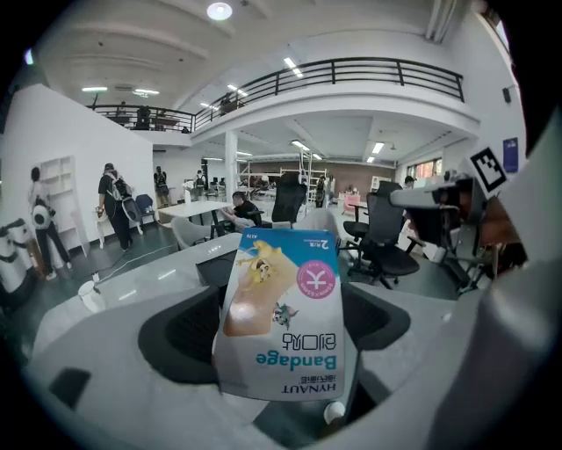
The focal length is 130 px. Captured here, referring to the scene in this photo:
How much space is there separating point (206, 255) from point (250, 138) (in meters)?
5.101

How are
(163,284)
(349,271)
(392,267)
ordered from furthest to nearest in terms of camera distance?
(349,271)
(392,267)
(163,284)

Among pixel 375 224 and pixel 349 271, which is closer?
pixel 375 224

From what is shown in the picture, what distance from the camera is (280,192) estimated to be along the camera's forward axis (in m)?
1.738

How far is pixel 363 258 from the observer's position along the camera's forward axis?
3.996 feet

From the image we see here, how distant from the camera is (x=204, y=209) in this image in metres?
1.328

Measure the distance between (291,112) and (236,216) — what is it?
7.678ft

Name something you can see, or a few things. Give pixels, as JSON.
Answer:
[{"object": "bandage box", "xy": [286, 315]}]

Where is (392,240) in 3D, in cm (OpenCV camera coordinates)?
(131.7, 22.0, 128.8)

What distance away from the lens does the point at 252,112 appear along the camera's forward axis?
257.1 cm

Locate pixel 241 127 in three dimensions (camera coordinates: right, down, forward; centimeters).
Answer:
(-104.1, -246.1, 293.5)

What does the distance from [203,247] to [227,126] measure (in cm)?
385.0

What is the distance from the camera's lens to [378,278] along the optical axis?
124.4 centimetres

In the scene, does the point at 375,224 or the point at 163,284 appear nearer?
the point at 163,284

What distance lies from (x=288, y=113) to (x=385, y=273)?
306.4 cm

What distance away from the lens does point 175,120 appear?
3.513m

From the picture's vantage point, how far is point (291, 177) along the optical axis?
62.65 inches

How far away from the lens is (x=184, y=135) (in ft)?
12.544
